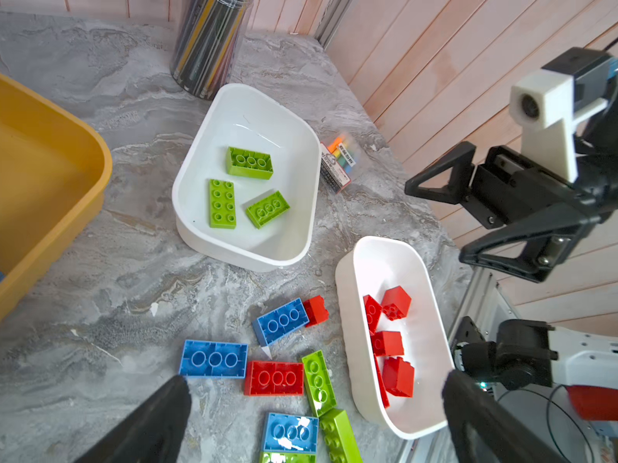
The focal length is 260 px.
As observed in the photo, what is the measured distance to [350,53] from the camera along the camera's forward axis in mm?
722

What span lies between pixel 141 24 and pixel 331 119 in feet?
1.176

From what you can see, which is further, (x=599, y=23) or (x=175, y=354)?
(x=599, y=23)

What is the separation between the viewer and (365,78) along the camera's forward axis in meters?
0.721

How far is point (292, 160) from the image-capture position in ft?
1.476

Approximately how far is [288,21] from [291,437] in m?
0.775

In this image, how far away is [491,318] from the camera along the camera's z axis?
607 mm

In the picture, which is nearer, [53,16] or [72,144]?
[72,144]

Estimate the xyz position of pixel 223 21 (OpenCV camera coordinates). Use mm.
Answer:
(-106, -245, 334)

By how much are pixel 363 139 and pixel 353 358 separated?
0.467 metres

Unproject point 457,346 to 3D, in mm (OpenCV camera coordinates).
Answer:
(285, 207, 485)

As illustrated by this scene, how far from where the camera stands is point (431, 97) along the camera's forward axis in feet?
2.089

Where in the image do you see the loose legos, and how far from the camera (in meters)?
[213, 359], 0.270 meters

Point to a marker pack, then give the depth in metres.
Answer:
(339,160), 0.513 metres

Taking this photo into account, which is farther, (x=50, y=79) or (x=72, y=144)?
(x=50, y=79)

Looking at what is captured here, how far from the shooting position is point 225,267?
0.330 meters

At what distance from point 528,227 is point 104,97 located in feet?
1.558

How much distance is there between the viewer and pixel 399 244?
425 millimetres

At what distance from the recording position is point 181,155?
35.9 centimetres
